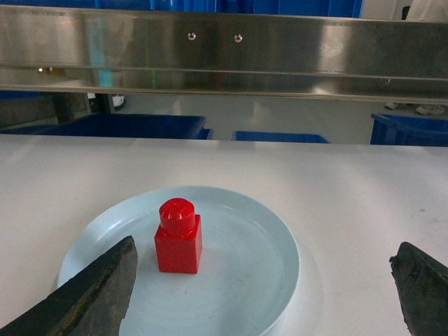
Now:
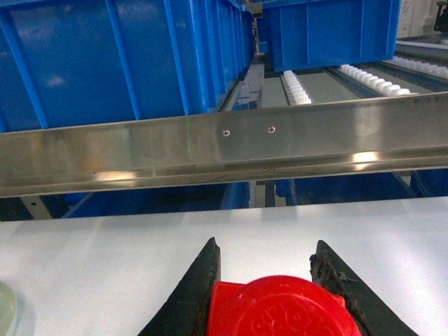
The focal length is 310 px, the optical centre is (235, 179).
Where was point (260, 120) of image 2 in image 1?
[228, 24]
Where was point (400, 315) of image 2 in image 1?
[352, 220]
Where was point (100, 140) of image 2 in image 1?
[50, 26]
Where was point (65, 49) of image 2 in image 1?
out of view
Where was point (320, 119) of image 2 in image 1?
[286, 31]
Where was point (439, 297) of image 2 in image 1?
[389, 210]
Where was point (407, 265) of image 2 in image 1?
[360, 187]
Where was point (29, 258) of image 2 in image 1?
out of view
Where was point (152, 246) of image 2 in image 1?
[97, 162]
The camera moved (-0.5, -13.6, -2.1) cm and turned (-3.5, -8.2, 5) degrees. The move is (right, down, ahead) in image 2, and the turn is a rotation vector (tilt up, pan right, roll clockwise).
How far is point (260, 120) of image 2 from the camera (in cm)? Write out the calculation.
In image 1: (228, 24)
Lens distortion: small
Corrected for the turn = (228, 24) rotated by (3.5, 8.2, -5) degrees = (258, -2)
Disparity in y = -2 - 120 = -122 px
Pixels from centre = -2 - 179 = -181 px
Depth = (focal length * move down - pixels from centre * move ahead) / disparity = (310 * (-13.6) - (-181) * (-2.1)) / (-122) = (-4216 - 380.1) / (-122) = -4596.1 / (-122) = 37.7 cm
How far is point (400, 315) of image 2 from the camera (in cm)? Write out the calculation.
In image 1: (352, 220)
Lens distortion: small
Corrected for the turn = (352, 220) rotated by (3.5, 8.2, -5) degrees = (408, 190)
Disparity in y = 190 - 315 = -125 px
Pixels from centre = 190 - 179 = 11 px
Depth = (focal length * move down - pixels from centre * move ahead) / disparity = (310 * (-13.6) - 11 * (-2.1)) / (-125) = (-4216 - (-23.1)) / (-125) = -4192.9 / (-125) = 33.5 cm
